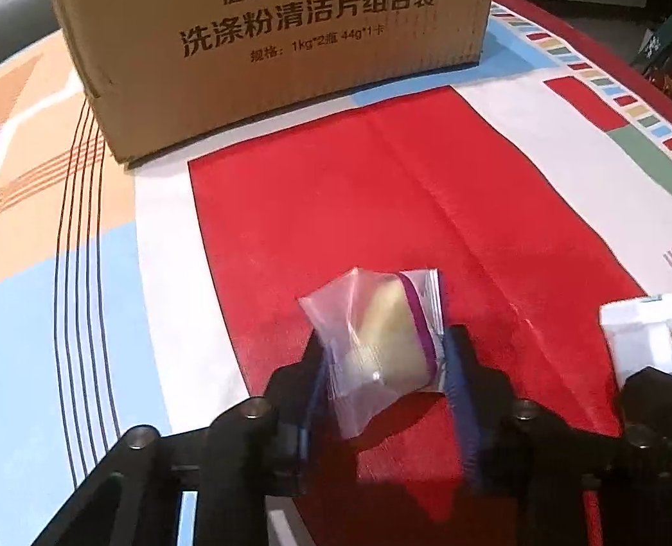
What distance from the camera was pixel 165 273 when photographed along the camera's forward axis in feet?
0.503

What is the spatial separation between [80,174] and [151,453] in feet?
0.624

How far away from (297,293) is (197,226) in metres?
0.058

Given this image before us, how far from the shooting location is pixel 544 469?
0.059 metres

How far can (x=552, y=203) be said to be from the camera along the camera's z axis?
0.162 meters

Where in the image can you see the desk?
(40, 248)

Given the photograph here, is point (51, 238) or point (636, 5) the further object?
point (636, 5)

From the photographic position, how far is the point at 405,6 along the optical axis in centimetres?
17.2

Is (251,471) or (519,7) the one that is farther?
(519,7)

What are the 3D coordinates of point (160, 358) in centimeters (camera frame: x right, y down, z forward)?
(-6.5, 3.2, 13.4)

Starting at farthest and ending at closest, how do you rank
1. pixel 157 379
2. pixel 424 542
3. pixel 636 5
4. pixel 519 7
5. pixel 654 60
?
pixel 636 5 > pixel 654 60 > pixel 519 7 > pixel 157 379 > pixel 424 542

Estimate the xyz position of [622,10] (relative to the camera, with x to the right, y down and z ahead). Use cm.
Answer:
(225.7, -210.2, 202.3)

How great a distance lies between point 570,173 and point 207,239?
7.02 inches

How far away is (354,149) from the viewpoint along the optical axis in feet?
0.609

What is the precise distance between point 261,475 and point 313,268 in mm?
91

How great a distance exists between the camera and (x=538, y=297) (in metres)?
0.138

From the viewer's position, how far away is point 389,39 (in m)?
0.187

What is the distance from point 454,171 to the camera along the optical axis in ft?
0.575
